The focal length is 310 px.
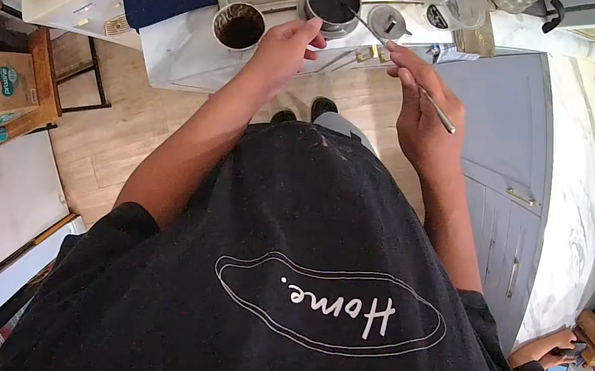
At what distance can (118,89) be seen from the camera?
125.7 centimetres

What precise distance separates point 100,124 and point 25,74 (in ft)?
1.896

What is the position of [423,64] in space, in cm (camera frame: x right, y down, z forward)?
(12.2, -11.6, 26.5)

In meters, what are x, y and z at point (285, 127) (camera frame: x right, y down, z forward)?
(-0.014, -0.074, 0.390)

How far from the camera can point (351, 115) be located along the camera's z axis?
4.692ft

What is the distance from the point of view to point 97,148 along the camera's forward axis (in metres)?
1.324

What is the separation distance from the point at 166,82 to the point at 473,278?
0.578 m

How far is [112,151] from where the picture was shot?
132.6cm

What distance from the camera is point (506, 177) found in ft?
2.867

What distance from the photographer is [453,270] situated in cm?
32.6

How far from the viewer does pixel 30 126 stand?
876 mm

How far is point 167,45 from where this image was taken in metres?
0.489

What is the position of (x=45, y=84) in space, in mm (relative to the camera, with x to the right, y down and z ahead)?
(-861, -389, 789)

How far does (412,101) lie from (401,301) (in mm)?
191

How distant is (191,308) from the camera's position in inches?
10.19

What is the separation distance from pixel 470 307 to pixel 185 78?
567 mm

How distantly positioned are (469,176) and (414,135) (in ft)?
3.066
